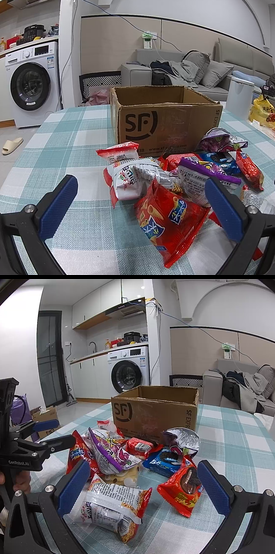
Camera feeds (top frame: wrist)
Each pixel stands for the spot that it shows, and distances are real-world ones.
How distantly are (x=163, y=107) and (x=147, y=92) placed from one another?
182 millimetres

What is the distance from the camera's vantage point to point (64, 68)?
148.1 centimetres

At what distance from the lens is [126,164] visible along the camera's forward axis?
0.221 metres

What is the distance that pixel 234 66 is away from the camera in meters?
2.390

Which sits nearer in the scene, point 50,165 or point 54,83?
point 50,165

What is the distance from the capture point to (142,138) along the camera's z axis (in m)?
0.304

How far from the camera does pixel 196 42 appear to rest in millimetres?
2316

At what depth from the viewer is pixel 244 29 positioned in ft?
7.106

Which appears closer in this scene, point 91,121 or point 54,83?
point 91,121

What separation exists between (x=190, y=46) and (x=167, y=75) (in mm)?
1330

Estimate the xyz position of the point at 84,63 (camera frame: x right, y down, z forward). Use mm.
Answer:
(-870, -1204, 2192)

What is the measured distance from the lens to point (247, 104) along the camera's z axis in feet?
2.451

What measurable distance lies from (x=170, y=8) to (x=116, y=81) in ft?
5.681

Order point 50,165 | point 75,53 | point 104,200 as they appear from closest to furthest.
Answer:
point 104,200, point 50,165, point 75,53

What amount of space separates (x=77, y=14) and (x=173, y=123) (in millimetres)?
2251

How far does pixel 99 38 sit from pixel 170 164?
8.279 feet

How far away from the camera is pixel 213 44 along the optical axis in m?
2.357

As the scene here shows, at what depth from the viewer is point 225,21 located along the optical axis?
2095 millimetres

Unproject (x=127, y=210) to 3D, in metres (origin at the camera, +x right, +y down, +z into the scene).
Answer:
(-0.016, 0.115, 0.221)

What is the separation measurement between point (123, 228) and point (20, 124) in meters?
2.052

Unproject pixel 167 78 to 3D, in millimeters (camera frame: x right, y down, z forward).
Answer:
(333, -665, 1604)

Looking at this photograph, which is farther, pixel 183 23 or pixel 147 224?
pixel 183 23

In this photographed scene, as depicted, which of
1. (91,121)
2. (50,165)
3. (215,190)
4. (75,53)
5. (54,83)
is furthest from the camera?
(75,53)
